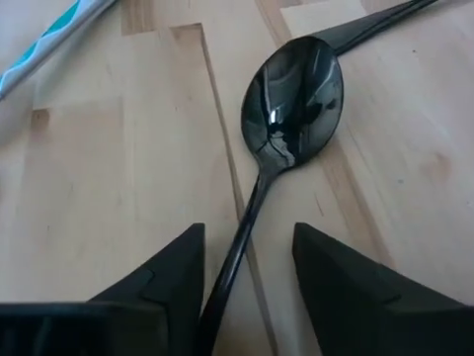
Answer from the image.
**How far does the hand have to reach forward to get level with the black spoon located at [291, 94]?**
Looks like 32 mm.

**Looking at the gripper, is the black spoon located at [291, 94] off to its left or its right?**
Confirmed: right.

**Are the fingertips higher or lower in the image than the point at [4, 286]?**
In the image, the fingertips appear higher than the point at [4, 286].

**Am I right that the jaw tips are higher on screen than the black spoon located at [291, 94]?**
No.

